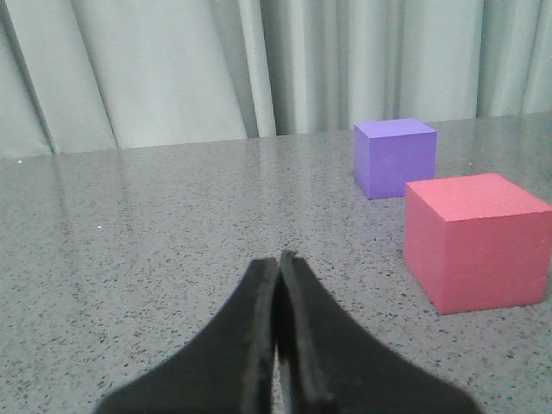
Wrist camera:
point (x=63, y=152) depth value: 63.7 centimeters
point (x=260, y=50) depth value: 59.1 centimeters
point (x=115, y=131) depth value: 63.7 centimeters
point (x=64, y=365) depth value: 22.7 centimeters
